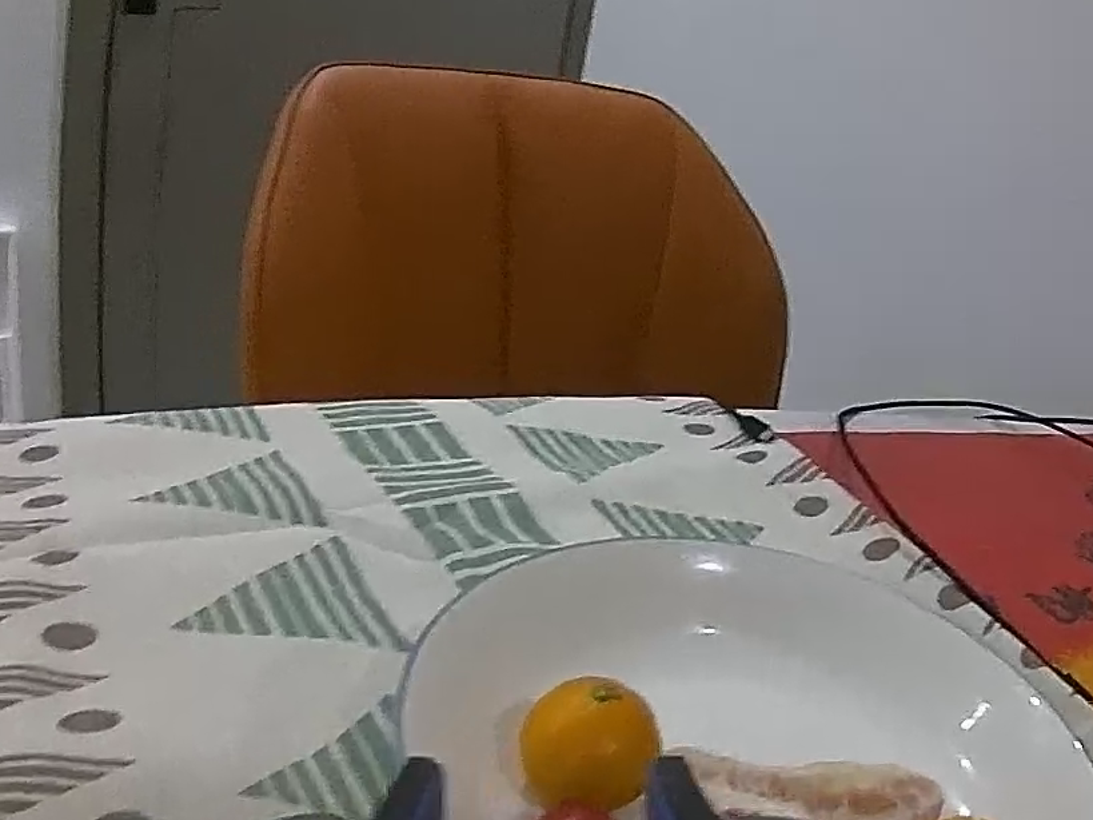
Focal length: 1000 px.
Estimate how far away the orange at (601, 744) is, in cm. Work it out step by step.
Physical size ≈ 3.8 cm
Opposite edges: (519, 744), (659, 744)
Size in pixels = 659 − 519 = 140 px
Distance = focal length × physical size ÷ size in pixels = 1000 × 3.8 ÷ 140 = 27.1 cm
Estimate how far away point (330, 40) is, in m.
1.439
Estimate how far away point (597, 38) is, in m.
1.594
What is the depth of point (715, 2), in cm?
129.7
